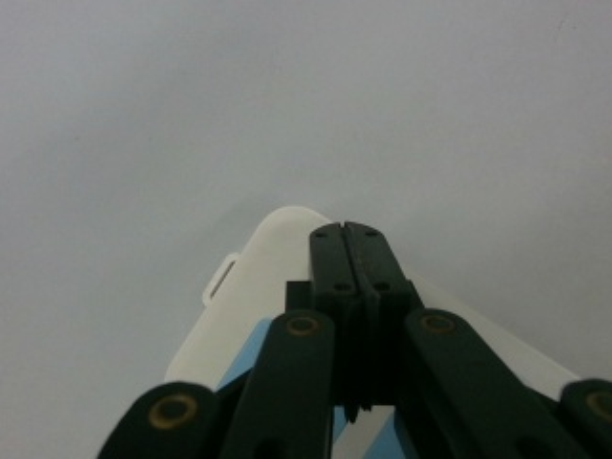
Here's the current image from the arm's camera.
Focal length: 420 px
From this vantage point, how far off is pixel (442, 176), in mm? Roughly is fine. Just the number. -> 142
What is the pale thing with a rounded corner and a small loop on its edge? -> A flat white object with blue areas
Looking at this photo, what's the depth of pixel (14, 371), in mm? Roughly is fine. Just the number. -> 152
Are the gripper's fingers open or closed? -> Closed
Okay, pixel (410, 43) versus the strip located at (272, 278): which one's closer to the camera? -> strip located at (272, 278)
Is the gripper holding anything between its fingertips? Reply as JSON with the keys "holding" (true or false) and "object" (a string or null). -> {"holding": false, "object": null}
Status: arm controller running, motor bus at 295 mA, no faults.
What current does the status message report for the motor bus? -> 295 mA
